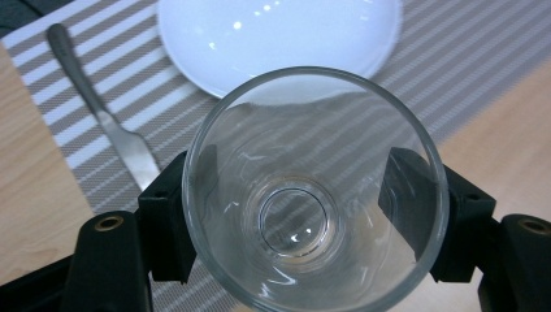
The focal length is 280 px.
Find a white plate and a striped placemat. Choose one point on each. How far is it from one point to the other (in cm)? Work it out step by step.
White plate: pixel (235, 39), depth ≈ 24.0 cm
Striped placemat: pixel (473, 43), depth ≈ 23.8 cm
Difference in the image plane ≈ 20.3 cm
Depth difference = 24.0 − 23.8 = 0.2 cm
Distance = √(difference in the image plane² + depth difference²) = √(20.3² + 0.2²) = 20.3 cm
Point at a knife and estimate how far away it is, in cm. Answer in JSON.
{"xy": [126, 141], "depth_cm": 21.9}
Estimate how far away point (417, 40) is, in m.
0.240
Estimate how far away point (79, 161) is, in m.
0.219
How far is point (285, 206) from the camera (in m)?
0.167
